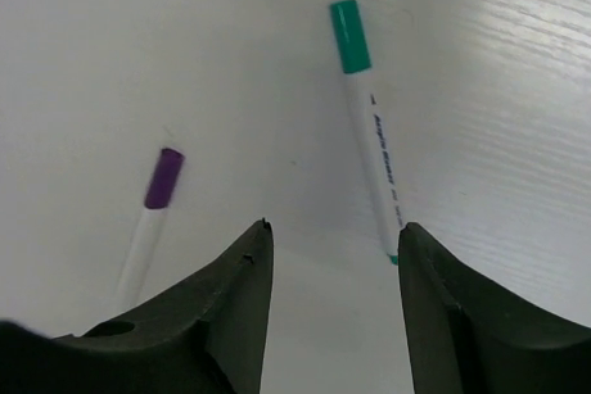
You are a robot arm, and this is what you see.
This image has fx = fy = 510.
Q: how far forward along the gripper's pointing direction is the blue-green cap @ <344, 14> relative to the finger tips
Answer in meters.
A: Close to 0.10 m.
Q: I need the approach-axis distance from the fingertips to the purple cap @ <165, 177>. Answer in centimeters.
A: Close to 8 cm.
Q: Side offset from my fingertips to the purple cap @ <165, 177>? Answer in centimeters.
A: Close to 8 cm left.
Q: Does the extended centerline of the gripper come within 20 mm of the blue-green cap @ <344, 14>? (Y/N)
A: Y.
